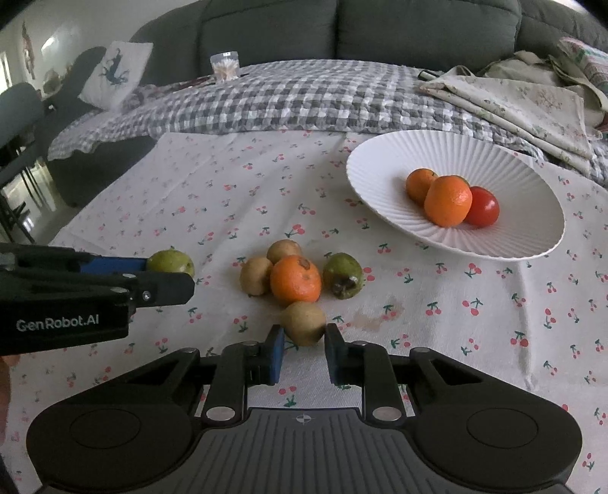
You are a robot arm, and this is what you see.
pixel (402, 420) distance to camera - 0.054 m
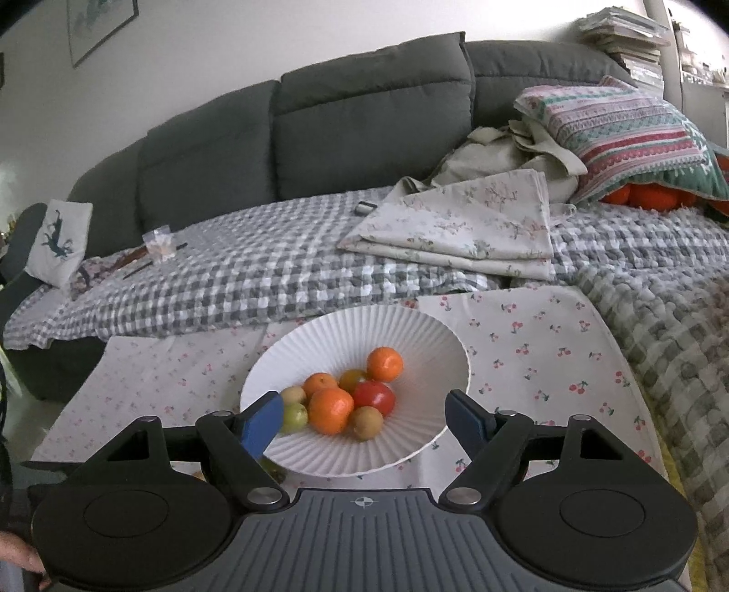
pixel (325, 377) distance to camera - 0.321 m
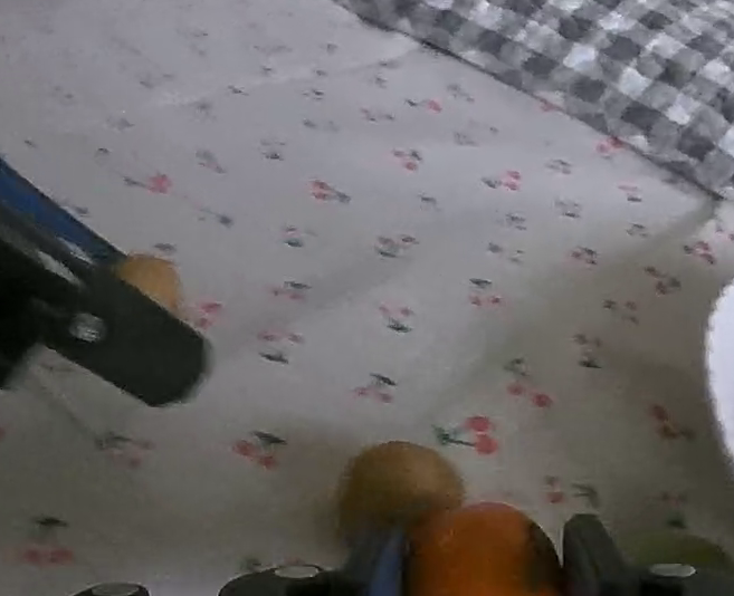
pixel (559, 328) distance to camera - 0.267 m
